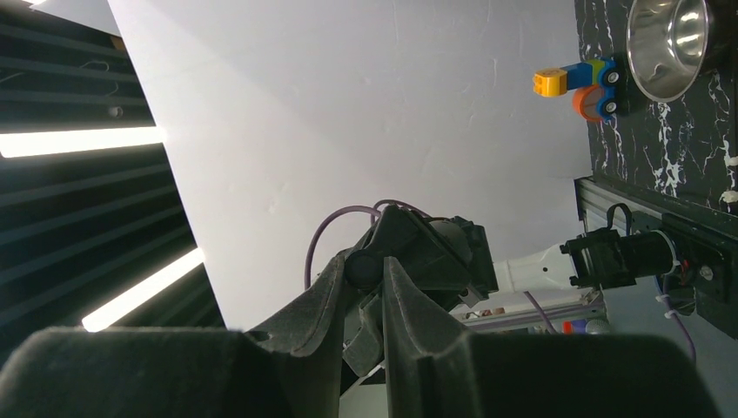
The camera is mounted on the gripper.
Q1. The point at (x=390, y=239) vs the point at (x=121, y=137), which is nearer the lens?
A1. It looks like the point at (x=390, y=239) is nearer.

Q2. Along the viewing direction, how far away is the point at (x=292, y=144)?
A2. Somewhere near 34.6 in.

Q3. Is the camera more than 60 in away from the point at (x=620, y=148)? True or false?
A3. false

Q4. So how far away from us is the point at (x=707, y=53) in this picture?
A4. Roughly 14.4 in.

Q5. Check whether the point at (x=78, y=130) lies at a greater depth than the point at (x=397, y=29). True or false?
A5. true

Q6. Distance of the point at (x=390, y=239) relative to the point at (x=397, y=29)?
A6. I'd say 26.7 in.

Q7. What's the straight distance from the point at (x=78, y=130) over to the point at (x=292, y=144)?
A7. About 72.3 in, straight-line.

